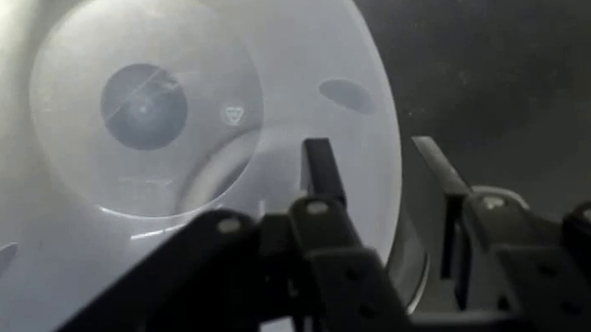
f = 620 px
closer one? pixel (56, 101) / pixel (343, 271)
Pixel (343, 271)
I want to know how far pixel (331, 229) is from the camera. Round it. Spell it out.
Five inches
Straight-line distance, pixel (455, 249) to pixel (545, 134)? Round it. Spell it out.
Four inches
Assess if pixel (455, 249) is at a larger distance from the camera than pixel (146, 311). True or false?
True
distance pixel (343, 271) and pixel (143, 239)
Round it. Spell it out.
Six inches
Would you say pixel (545, 134) sits under 4.9 inches away from the camera? True or false?
False
Please report the distance between the lens and pixel (143, 239). Round it. Spell it out.
Nine inches
